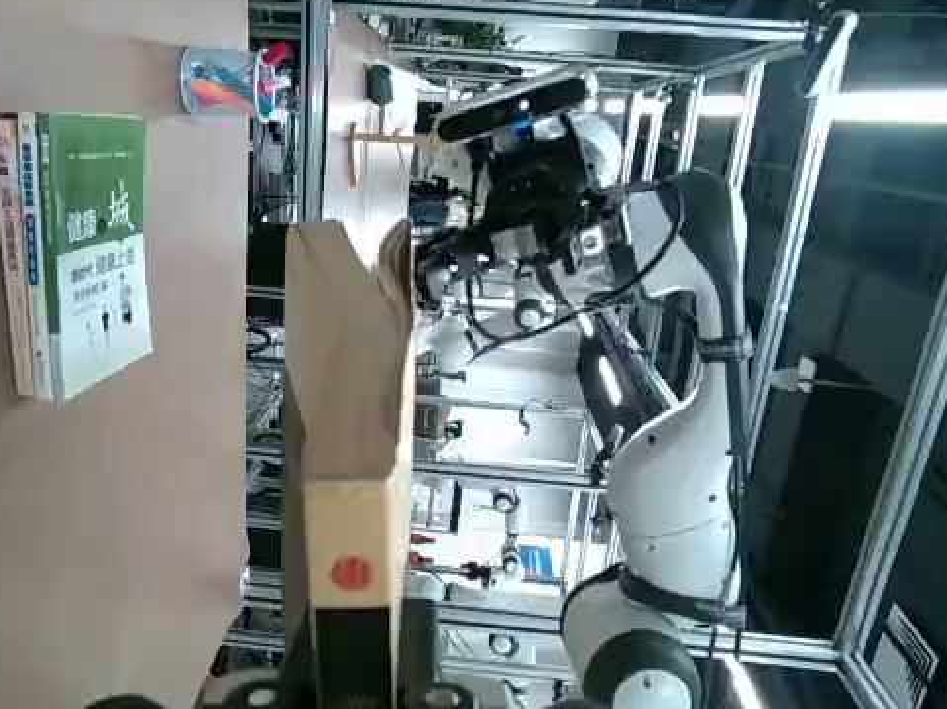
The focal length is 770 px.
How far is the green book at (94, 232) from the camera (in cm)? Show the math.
Actual span ≈ 23.3 cm
Edges: (91, 117), (98, 380)
Span in the image = sqrt((98 - 91)^2 + (380 - 117)^2) = 263 px
Depth = focal length * actual span / span in the image = 770 * 23.3 / 263 = 68.2 cm
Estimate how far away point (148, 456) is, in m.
0.96
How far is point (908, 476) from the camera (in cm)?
127.9
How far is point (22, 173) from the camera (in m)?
0.59
